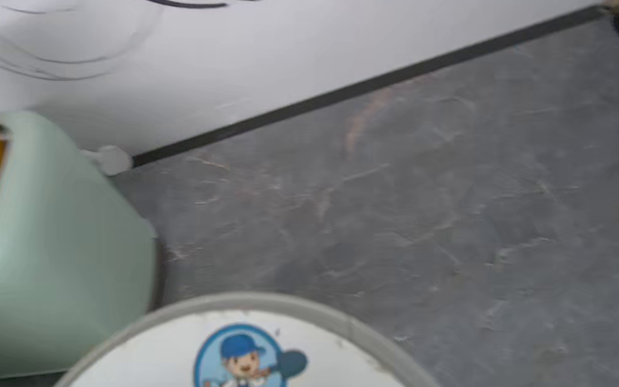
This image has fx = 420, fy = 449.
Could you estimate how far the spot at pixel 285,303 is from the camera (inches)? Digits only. 2.8
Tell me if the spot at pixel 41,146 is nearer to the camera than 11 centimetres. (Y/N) N
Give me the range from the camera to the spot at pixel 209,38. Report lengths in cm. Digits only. 40.2
